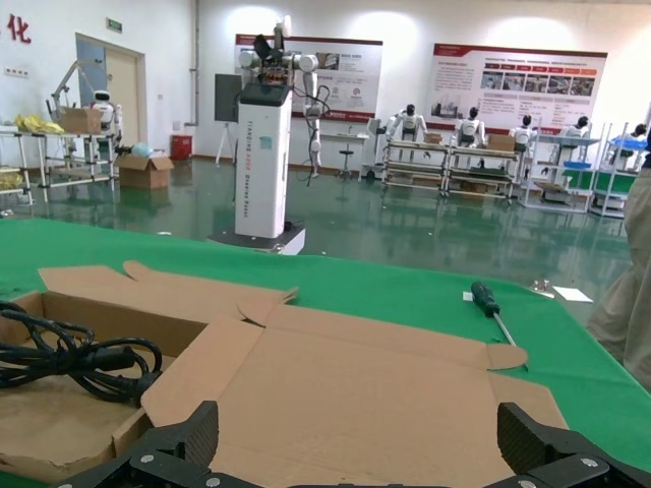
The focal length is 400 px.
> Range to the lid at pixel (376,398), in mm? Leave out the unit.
341
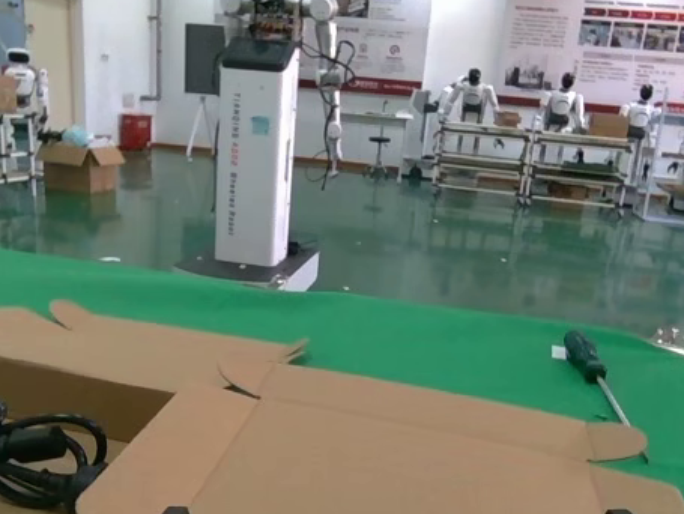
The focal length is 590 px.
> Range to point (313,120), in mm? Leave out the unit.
6160
